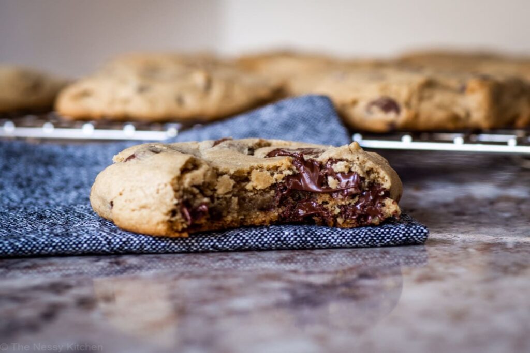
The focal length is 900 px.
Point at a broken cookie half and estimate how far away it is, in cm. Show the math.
Location: (245, 186)
Edge pixels: (92, 189), (399, 184)
Size in the image = sqrt((399 - 92)**2 + (189 - 184)**2) = 307 px
Physical size ~ 8.2 cm
Depth = focal length * physical size / size in the image = 900 * 8.2 / 307 = 24.0 cm
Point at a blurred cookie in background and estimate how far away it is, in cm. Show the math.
Location: (165, 89)
Edge pixels: (60, 94), (278, 85)
Size in the image = sqrt((278 - 60)**2 + (94 - 85)**2) = 218 px
Physical size ~ 8.6 cm
Depth = focal length * physical size / size in the image = 900 * 8.6 / 218 = 35.5 cm
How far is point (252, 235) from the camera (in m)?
0.232
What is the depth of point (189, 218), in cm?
22.9
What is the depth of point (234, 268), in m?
0.219
